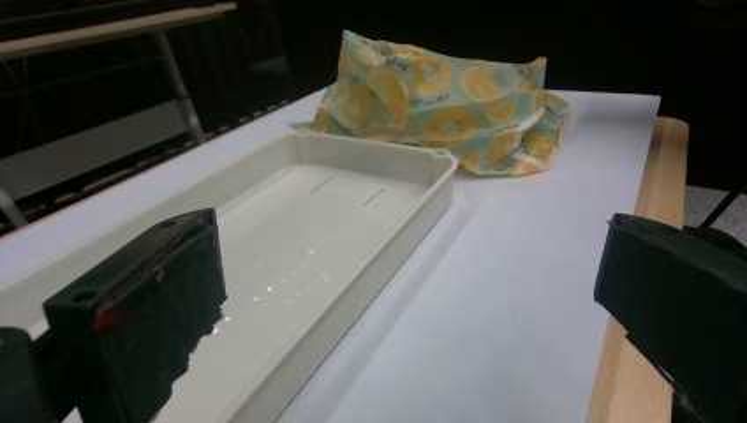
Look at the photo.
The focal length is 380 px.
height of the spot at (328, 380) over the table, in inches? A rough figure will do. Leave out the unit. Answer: 0
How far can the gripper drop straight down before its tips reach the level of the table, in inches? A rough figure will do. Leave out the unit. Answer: 5
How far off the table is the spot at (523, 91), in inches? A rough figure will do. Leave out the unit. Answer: 3
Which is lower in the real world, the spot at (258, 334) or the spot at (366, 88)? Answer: spot at (258, 334)
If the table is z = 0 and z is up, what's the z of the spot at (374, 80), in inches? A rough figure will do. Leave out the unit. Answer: 4
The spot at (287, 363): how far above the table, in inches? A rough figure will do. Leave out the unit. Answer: 1
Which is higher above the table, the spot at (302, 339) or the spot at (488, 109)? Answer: spot at (488, 109)
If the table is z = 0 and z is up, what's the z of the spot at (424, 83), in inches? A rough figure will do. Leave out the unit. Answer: 3
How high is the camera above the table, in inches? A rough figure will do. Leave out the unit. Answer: 7
